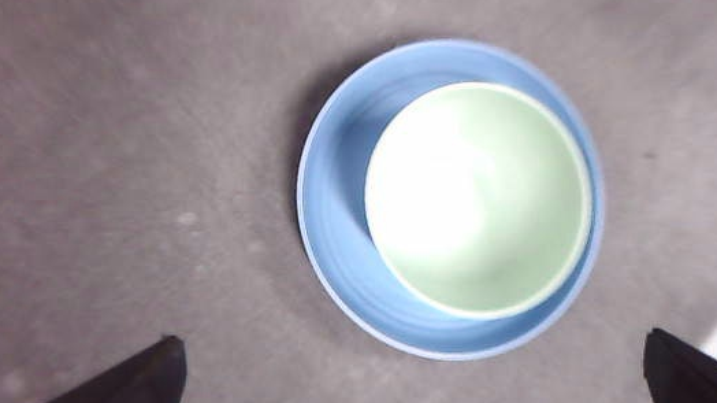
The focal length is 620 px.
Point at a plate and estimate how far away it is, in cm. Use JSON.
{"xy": [337, 200], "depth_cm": 38.7}
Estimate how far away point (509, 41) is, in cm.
43.4
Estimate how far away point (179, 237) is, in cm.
36.8
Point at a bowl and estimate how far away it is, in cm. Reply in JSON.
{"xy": [479, 196], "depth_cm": 41.2}
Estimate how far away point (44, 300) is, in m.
0.35
